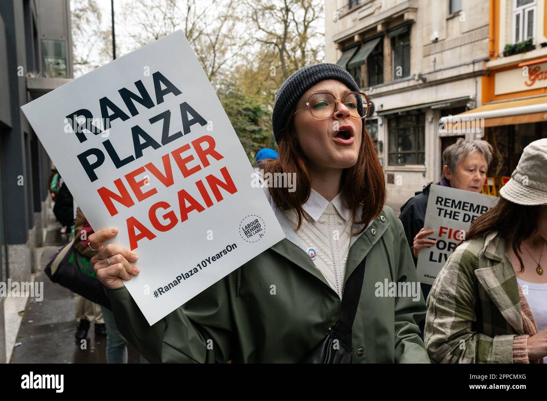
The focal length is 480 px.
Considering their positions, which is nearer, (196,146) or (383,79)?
(196,146)

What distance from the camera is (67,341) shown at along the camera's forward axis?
5.41m

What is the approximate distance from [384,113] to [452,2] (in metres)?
5.85

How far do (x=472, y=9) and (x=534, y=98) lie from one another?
193 inches

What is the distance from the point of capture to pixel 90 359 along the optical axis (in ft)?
15.7

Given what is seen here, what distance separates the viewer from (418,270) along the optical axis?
3.20m

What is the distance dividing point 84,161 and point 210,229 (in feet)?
1.45

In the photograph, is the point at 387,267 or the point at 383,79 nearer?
the point at 387,267

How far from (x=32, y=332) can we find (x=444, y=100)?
17.3m

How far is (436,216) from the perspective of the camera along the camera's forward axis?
3.27 m

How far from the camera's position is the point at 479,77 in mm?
17016

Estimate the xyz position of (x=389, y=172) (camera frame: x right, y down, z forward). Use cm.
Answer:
(554, -136, 2317)

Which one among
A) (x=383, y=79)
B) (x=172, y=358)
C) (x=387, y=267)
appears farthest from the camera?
(x=383, y=79)

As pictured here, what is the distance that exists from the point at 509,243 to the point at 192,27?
20891 mm

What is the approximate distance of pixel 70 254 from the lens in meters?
3.71

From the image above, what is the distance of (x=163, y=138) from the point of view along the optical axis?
5.12ft

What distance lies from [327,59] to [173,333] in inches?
1124

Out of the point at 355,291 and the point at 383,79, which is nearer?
the point at 355,291

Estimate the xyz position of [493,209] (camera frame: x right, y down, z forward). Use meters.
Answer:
(0.93, 0.04, 2.04)

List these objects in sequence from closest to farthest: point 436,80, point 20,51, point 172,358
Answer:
point 172,358
point 20,51
point 436,80

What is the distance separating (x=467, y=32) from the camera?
1759cm

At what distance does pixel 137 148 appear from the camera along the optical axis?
1.54m

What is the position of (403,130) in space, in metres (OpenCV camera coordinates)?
(6.00, -3.23, 22.25)
